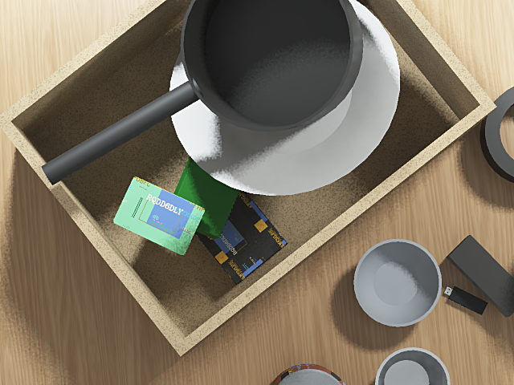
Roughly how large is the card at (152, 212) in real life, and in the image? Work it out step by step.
Physical size ≈ 8.4 cm
Edges: (124, 199), (194, 232)
Apparent size = √((194 − 124)² + (232 − 199)²) = 77 px
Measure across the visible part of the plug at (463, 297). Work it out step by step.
Physical size ≈ 4.6 cm
Edges: (446, 289), (485, 309)
Apparent size = √((485 − 446)² + (309 − 289)²) = 44 px
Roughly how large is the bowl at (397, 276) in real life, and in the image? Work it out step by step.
Physical size ≈ 9.2 cm
Edges: (397, 239), (397, 326)
Apparent size = 326 − 239 = 87 px
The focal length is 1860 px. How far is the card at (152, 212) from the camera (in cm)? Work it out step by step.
Distance = focal length × physical size / apparent size = 1860 × 8.4 / 77 = 202.9 cm
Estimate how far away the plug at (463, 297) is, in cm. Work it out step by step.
Distance = focal length × physical size / apparent size = 1860 × 4.6 / 44 = 194.5 cm
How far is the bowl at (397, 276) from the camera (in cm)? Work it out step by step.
Distance = focal length × physical size / apparent size = 1860 × 9.2 / 87 = 196.7 cm
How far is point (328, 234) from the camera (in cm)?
184.1
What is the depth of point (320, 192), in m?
2.012
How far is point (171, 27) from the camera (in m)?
2.018
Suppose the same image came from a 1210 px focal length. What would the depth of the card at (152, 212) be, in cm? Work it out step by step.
Distance = focal length × physical size / apparent size = 1210 × 8.4 / 77 = 132.0 cm
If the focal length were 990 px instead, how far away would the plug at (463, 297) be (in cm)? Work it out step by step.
Distance = focal length × physical size / apparent size = 990 × 4.6 / 44 = 103.5 cm
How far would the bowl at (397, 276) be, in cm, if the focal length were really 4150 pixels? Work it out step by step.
Distance = focal length × physical size / apparent size = 4150 × 9.2 / 87 = 438.9 cm
